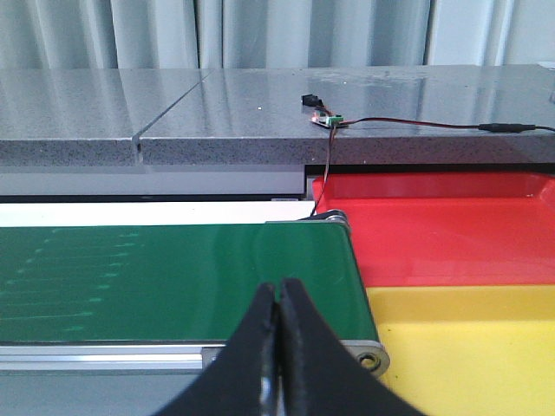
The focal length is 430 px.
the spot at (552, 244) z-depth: 48.6 centimeters
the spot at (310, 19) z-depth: 111.0 centimeters
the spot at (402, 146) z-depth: 55.5 centimeters
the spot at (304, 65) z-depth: 114.8 centimeters
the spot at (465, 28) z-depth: 109.1 centimeters
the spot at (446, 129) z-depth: 57.1 centimeters
